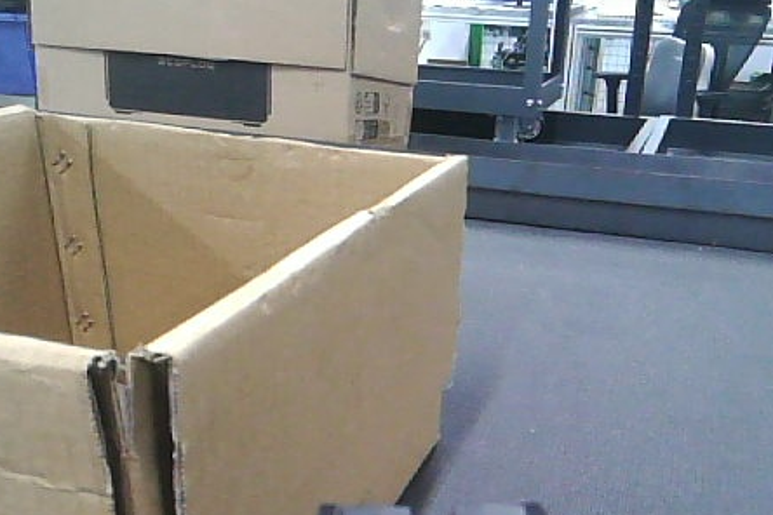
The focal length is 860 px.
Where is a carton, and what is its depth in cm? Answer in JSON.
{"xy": [262, 44], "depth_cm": 103.0}
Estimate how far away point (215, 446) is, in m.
0.269
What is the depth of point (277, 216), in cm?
54.4
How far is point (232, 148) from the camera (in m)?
0.536
